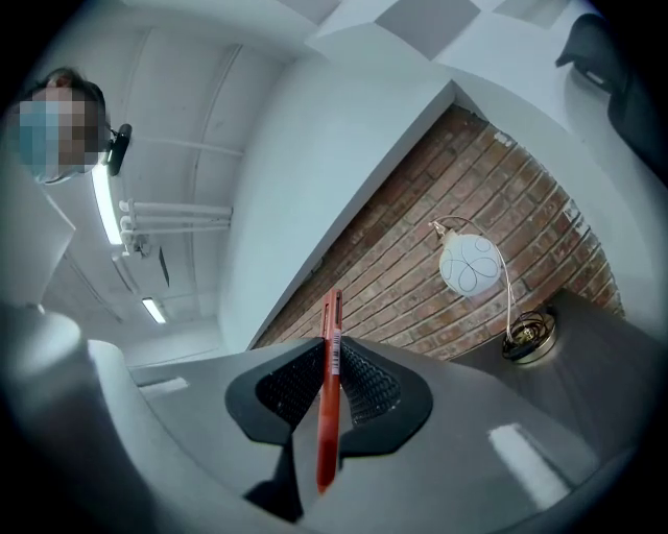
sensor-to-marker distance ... 0.092m
